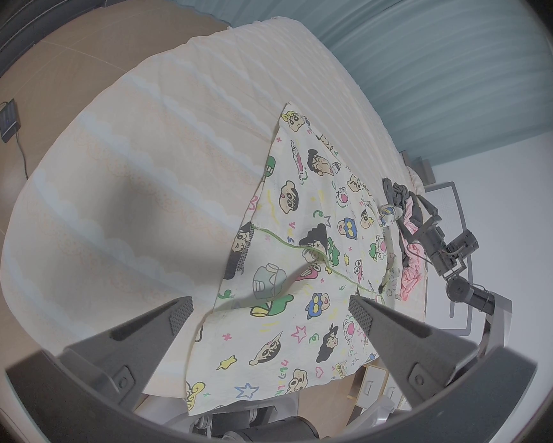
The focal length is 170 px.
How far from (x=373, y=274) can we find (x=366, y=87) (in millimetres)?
1512

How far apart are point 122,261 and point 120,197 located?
54mm

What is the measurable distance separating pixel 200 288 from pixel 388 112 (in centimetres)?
184.8

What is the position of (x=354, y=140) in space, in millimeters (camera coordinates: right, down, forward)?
(244, -251, 455)

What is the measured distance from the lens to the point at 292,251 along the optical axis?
214mm

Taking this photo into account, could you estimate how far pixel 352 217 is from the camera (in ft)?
1.078

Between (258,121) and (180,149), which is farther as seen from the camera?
(258,121)

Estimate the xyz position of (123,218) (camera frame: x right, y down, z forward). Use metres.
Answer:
(-0.127, -0.002, 0.105)

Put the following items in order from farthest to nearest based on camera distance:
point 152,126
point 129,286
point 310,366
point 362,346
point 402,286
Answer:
point 402,286 > point 362,346 > point 310,366 > point 152,126 > point 129,286

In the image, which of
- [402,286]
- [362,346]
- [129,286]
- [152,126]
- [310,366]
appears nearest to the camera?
[129,286]

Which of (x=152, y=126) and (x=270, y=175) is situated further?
(x=270, y=175)

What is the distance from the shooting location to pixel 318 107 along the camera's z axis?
352 millimetres

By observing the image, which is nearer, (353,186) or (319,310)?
(319,310)

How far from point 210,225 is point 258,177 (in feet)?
0.294

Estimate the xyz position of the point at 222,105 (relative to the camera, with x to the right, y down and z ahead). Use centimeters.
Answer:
(-7.2, -15.7, 18.8)

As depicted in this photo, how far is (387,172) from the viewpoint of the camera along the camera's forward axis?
0.652m

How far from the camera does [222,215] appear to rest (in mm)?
166

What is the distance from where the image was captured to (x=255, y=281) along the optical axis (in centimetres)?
17.2

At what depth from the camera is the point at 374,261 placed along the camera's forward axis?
35.7cm

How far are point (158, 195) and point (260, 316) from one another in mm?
146

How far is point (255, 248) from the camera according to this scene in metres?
0.181

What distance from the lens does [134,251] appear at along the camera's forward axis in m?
0.107

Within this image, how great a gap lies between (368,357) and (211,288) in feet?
1.465
